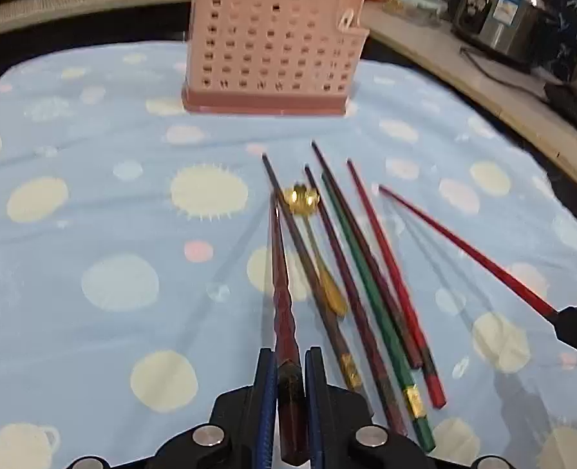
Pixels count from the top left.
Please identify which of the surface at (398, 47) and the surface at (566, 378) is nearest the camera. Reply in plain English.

Between the surface at (566, 378) and the surface at (398, 47), the nearer to the camera turns out to be the surface at (566, 378).

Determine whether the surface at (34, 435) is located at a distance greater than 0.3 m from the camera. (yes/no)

No

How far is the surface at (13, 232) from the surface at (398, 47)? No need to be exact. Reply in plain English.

From the surface at (13, 232) to the surface at (398, 47) it is 0.68 m.

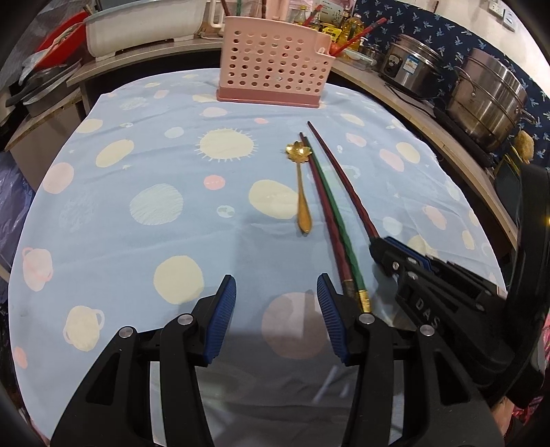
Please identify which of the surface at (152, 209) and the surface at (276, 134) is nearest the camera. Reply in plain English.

Between the surface at (276, 134) and the surface at (152, 209), the nearer to the camera turns out to be the surface at (152, 209).

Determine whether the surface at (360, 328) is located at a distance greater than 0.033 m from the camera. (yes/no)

Yes

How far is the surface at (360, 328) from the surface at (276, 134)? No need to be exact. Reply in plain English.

From the surface at (360, 328) to the surface at (276, 134) it is 0.24 m.

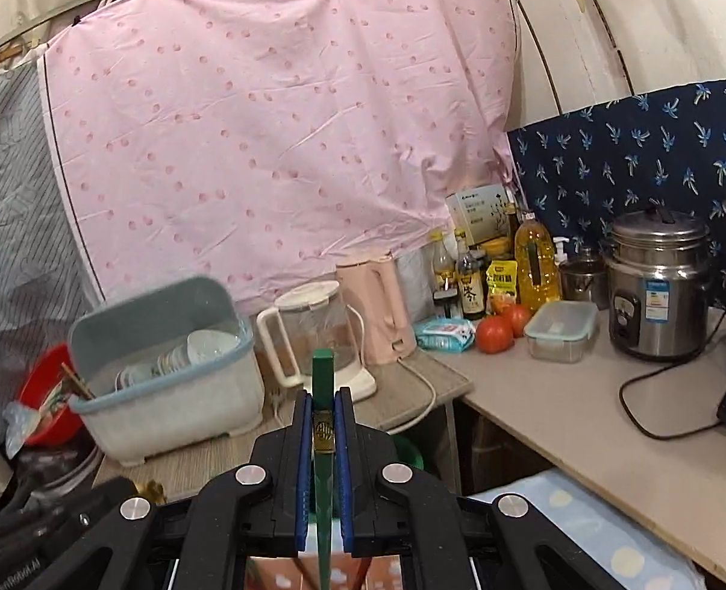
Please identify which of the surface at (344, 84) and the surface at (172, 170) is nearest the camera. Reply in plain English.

Between the surface at (172, 170) and the surface at (344, 84), the nearer to the camera turns out to be the surface at (172, 170).

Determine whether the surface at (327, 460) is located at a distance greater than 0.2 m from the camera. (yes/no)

No

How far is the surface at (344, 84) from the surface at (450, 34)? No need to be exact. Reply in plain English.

From the surface at (344, 84) to the surface at (450, 34) it is 0.37 m.

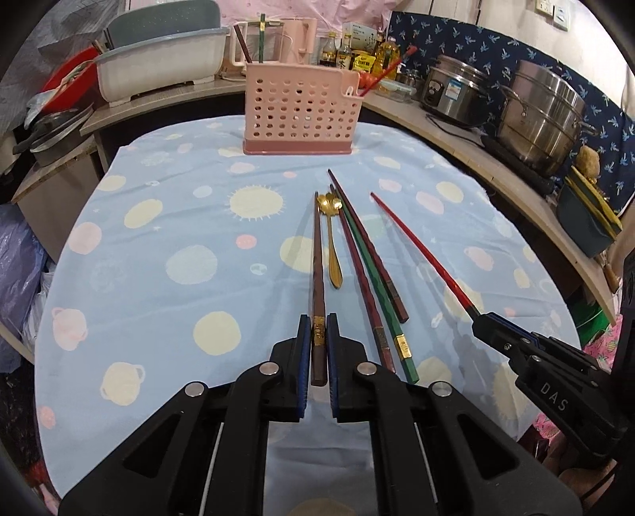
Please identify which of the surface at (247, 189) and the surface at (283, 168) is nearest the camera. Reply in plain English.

Between the surface at (283, 168) and the surface at (247, 189), the nearer to the camera turns out to be the surface at (247, 189).

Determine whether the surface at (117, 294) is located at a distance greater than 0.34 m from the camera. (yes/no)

No

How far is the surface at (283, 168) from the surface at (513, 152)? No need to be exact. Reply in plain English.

From the surface at (283, 168) to the surface at (513, 152) it is 0.68 m.

